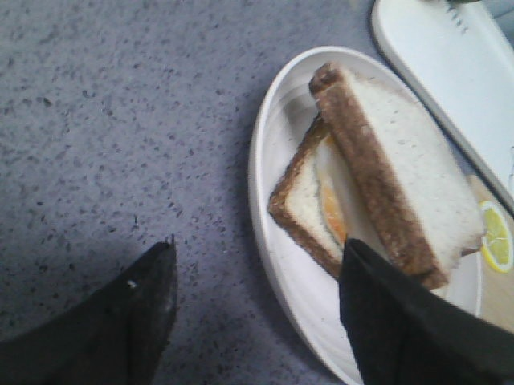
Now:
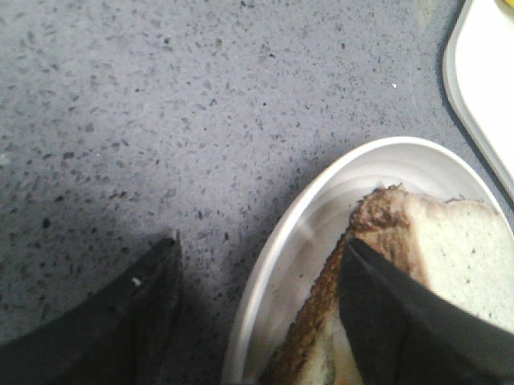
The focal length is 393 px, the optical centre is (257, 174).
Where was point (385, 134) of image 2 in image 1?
hidden
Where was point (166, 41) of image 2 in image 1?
out of view
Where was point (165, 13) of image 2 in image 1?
out of view
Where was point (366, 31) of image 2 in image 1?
out of view
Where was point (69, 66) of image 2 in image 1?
out of view
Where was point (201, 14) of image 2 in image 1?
out of view
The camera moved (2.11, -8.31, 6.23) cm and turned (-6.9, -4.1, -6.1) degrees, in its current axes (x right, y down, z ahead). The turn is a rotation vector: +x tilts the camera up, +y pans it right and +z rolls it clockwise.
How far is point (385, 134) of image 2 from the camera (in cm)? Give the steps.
In image 1: hidden, so can't triangulate
Depth by eye: about 20.0 cm
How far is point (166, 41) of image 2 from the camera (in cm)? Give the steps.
In image 1: out of view, so can't triangulate
Depth by eye: about 13.4 cm
